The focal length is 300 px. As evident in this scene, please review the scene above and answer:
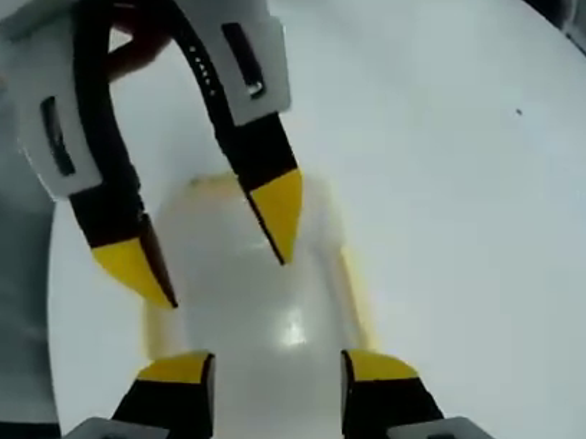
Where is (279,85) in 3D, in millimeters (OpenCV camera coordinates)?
(-4, -45, 95)

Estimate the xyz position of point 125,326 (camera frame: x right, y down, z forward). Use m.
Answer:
(-0.133, 0.088, 0.208)

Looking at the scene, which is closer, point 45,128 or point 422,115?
point 45,128

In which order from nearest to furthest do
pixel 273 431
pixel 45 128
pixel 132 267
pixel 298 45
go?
1. pixel 45 128
2. pixel 132 267
3. pixel 273 431
4. pixel 298 45

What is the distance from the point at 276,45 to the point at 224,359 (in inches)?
7.84

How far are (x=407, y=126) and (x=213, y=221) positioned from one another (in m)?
0.216

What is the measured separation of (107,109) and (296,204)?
3.14 inches

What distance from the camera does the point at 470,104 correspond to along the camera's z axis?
0.314 m

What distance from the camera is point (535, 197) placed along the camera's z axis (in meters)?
0.255

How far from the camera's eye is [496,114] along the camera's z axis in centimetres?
30.9

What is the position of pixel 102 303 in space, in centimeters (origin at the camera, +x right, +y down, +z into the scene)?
(-16.0, 7.4, 21.5)

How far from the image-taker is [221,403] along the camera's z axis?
0.606 ft

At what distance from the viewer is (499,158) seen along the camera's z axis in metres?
0.277

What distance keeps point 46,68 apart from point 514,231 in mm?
347

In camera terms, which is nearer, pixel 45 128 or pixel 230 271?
pixel 45 128

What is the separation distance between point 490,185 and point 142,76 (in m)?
0.443

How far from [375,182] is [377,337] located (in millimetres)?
132

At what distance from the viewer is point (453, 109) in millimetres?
308

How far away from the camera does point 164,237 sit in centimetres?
24.2

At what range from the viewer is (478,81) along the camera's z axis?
1.107ft

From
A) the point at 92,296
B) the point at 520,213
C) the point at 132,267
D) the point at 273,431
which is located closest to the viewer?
the point at 132,267

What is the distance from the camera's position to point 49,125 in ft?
0.242

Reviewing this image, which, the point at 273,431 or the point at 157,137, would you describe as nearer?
the point at 273,431
